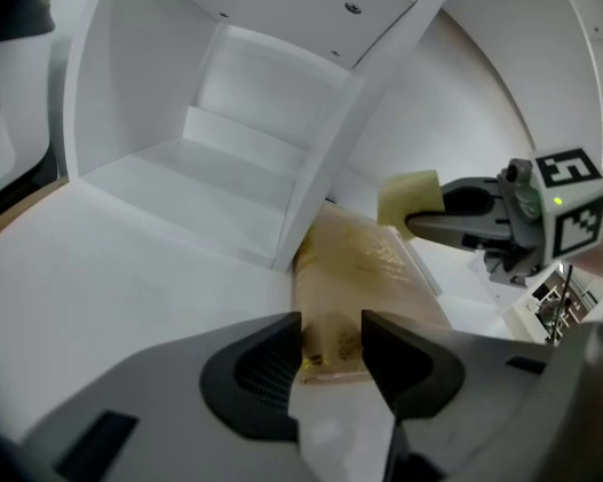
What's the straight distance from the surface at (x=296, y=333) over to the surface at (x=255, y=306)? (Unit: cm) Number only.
5.9
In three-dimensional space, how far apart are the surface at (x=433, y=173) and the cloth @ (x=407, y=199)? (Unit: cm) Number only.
3.6
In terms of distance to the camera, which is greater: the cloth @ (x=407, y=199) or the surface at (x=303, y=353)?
cloth @ (x=407, y=199)
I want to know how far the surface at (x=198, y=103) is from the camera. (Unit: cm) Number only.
28.0
